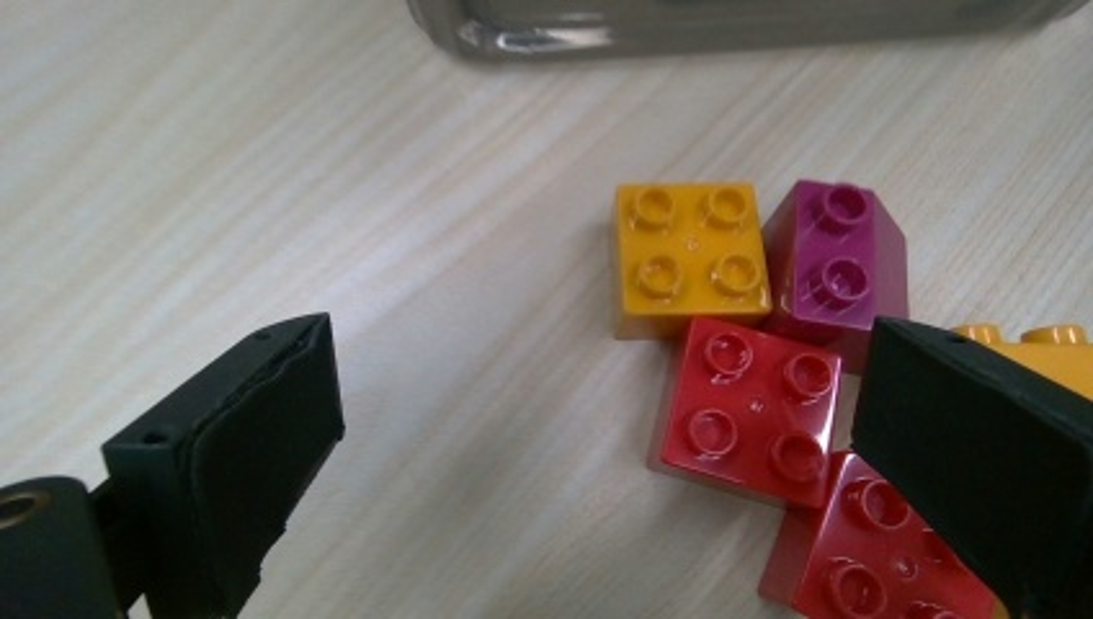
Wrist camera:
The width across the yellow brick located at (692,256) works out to 3.2 centimeters.
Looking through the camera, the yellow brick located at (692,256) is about 12.2 centimeters away.
